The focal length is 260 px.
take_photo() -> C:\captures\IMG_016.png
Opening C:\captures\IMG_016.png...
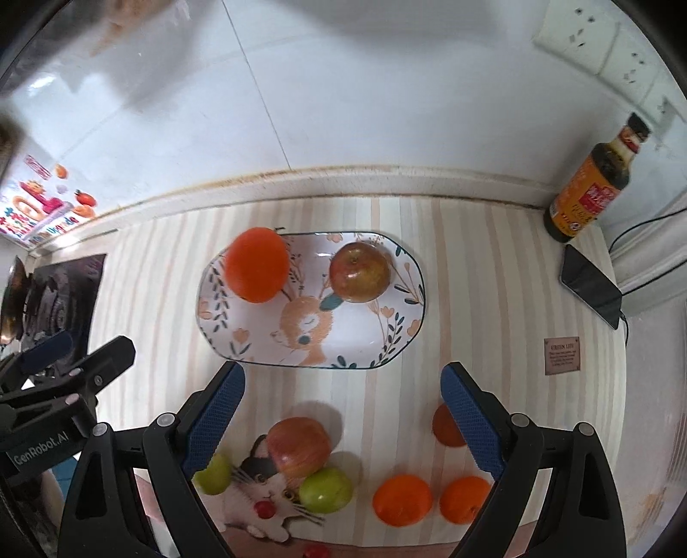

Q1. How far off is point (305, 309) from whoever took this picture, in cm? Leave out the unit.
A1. 31.2

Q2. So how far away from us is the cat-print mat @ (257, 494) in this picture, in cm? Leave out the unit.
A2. 25.4

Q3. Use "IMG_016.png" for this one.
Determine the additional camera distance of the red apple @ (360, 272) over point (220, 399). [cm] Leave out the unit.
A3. 17.4

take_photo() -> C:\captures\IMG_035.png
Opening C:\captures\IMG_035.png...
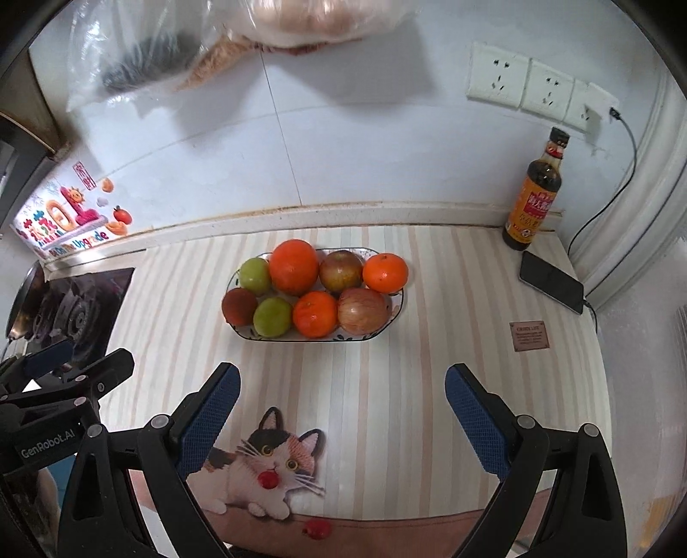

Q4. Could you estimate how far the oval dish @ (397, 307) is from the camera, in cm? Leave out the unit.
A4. 36.6

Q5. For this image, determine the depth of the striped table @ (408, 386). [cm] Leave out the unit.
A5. 33.3

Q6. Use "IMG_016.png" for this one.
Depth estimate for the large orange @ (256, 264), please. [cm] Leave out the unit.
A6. 26.1

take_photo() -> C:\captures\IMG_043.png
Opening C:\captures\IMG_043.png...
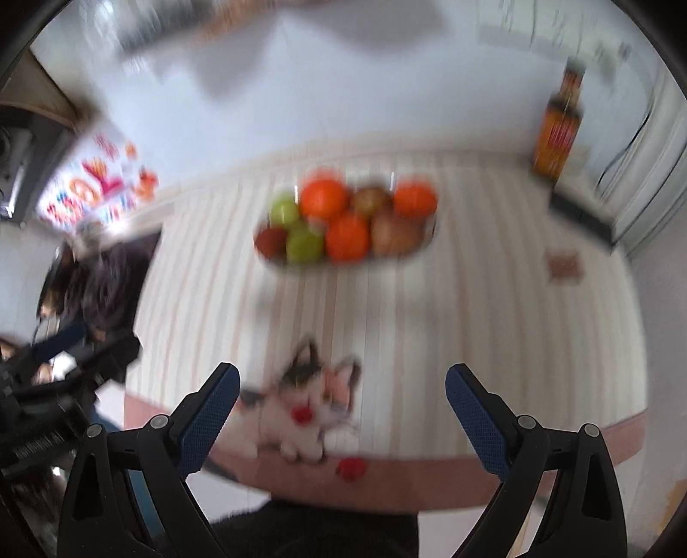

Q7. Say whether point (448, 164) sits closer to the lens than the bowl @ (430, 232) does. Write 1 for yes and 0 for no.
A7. 0

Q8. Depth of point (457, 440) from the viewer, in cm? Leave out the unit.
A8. 26.6

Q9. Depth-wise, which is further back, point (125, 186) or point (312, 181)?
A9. point (125, 186)

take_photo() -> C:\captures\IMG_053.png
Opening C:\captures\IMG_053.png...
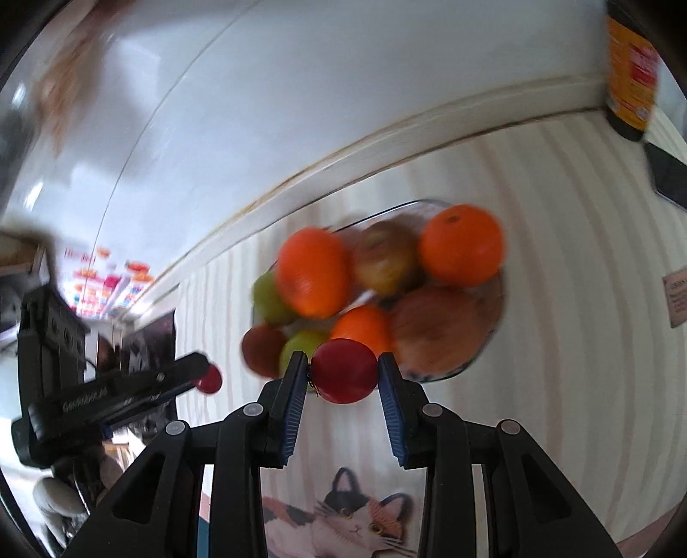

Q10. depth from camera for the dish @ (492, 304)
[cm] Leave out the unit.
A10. 17.6

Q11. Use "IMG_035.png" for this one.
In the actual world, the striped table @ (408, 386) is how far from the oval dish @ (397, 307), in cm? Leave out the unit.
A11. 11.1

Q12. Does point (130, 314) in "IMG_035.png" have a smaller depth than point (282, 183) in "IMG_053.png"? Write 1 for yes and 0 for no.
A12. 0

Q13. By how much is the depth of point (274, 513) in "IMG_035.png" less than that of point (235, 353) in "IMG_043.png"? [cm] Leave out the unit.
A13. 12.3

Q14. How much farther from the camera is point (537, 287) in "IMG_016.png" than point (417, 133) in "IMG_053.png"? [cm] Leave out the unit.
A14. 5.4

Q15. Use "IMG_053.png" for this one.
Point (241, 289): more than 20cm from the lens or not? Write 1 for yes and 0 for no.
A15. 1

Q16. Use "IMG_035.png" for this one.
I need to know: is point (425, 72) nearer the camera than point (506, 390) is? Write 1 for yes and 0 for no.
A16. 1

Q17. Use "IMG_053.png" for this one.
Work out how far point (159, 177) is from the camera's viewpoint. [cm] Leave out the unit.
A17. 25.3

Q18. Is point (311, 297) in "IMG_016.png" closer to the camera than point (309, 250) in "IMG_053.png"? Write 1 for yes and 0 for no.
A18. 0

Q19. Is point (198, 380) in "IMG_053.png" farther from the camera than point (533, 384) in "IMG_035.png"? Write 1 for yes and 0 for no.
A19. 0

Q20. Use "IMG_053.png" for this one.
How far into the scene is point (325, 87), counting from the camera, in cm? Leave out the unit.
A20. 19.0

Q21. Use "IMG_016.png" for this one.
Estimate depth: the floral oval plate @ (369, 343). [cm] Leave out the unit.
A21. 28.9

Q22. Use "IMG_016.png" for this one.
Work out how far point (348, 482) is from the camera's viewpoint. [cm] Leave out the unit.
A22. 22.9

